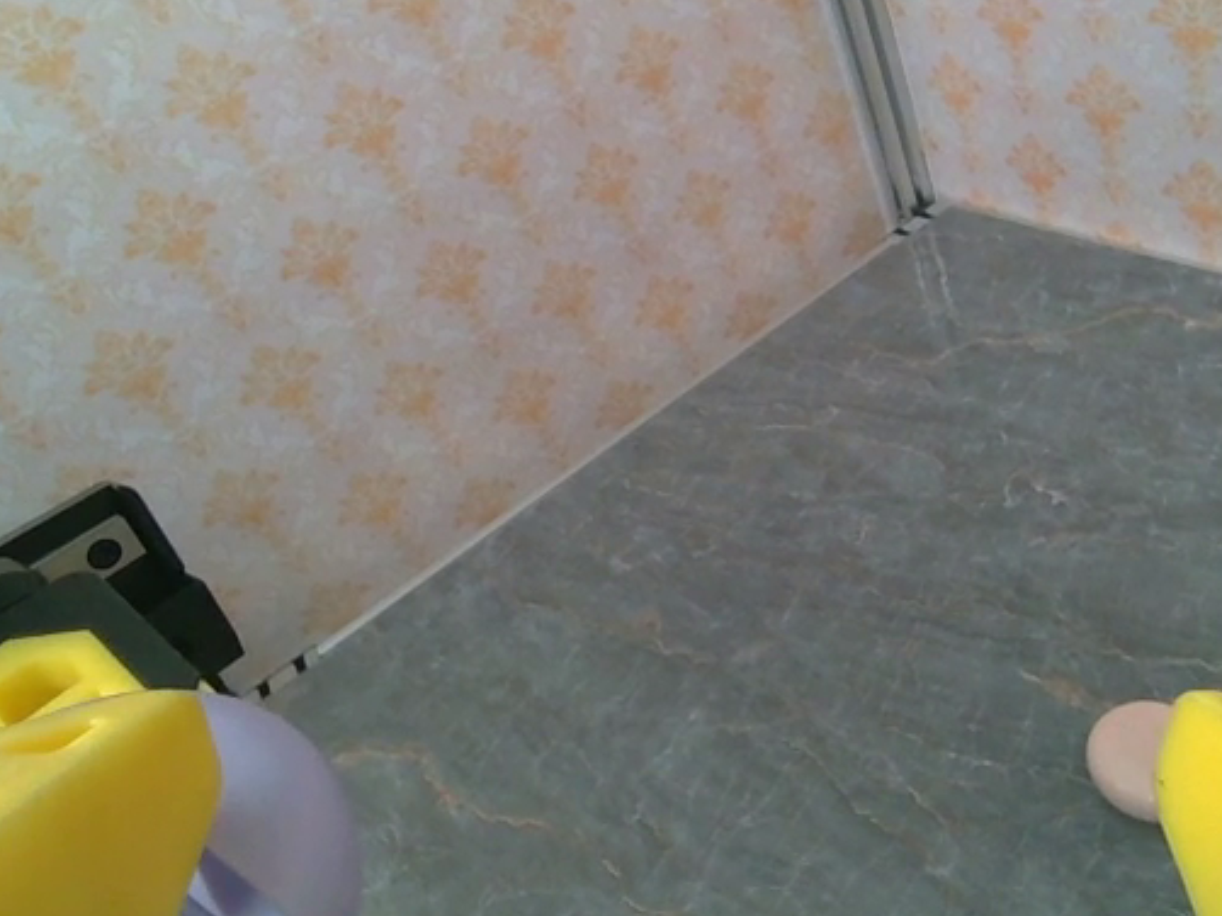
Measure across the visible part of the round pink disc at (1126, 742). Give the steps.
True span: about 4.4 cm
Edges: (1118, 808), (1132, 702)
Span in pixels = sqrt((1132 - 1118)^2 + (808 - 702)^2) = 107 px
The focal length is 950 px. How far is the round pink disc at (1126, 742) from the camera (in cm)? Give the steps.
Distance from the camera = focal length * true span / span in pixels = 950 * 4.4 / 107 = 39.1 cm
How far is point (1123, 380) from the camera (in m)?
0.582
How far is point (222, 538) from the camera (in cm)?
68.7
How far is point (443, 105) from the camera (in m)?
0.670
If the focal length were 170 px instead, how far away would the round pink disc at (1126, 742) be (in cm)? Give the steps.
Distance from the camera = focal length * true span / span in pixels = 170 * 4.4 / 107 = 7.0 cm
